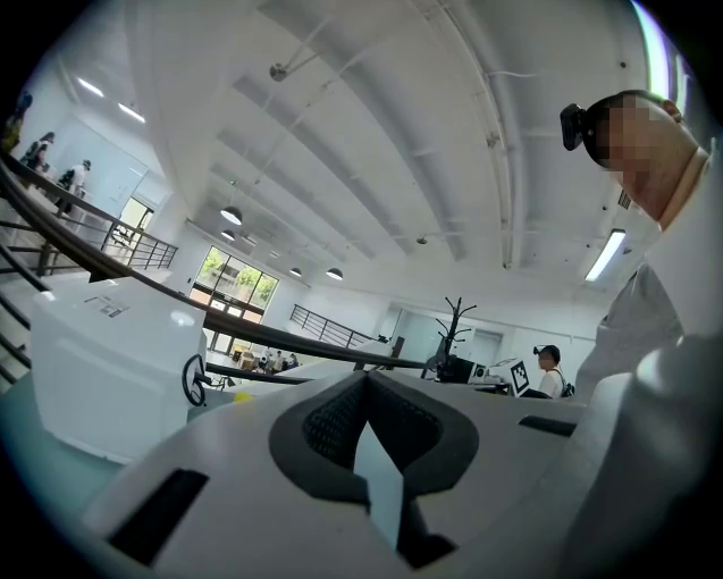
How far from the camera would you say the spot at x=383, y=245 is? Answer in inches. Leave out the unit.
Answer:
185.0
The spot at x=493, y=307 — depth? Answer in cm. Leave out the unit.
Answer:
296.2
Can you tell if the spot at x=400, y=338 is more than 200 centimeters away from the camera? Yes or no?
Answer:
yes
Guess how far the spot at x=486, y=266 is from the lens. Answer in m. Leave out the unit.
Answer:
3.257
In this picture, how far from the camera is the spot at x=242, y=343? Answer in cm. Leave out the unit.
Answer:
578.1
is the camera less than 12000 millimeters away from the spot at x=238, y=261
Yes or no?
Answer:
yes
